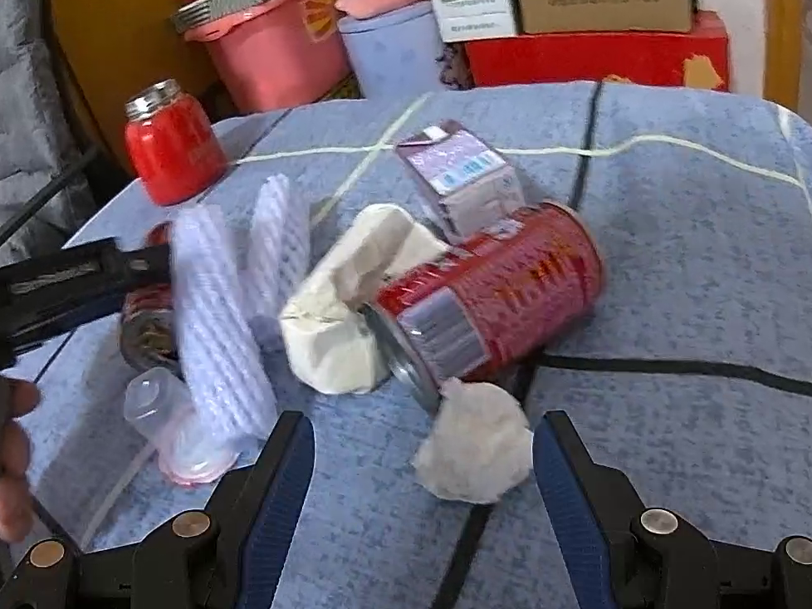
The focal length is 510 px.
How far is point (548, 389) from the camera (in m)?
0.19
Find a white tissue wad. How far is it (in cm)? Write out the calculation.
Position in the image: (476, 452)
Edges: (459, 500), (501, 389)
Size in the image = √((501 - 459)² + (500 - 389)²) = 119 px
Actual size ≈ 3.9 cm
Depth = focal length × actual size / size in the image = 510 × 3.9 / 119 = 16.7 cm
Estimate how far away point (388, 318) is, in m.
0.17
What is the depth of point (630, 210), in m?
0.25
